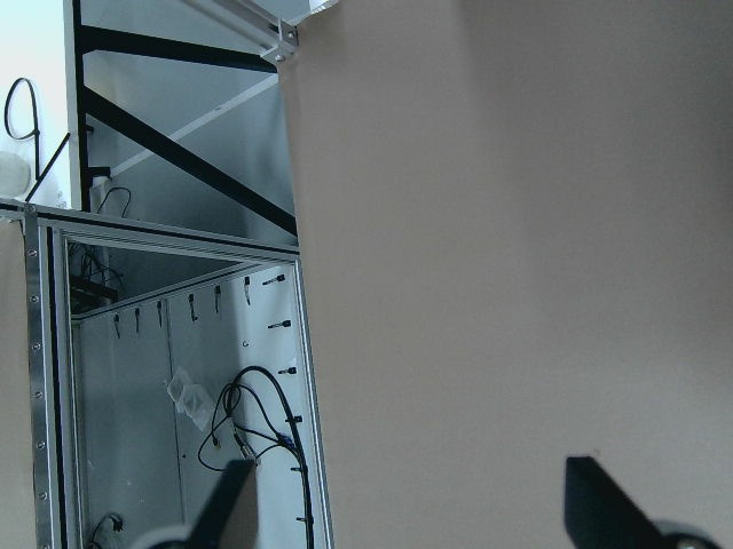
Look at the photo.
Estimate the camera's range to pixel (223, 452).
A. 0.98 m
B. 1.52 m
B
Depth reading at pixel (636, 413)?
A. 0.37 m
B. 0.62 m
A
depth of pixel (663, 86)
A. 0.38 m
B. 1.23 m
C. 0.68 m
A
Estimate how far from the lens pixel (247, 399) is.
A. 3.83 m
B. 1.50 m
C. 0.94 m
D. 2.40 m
B
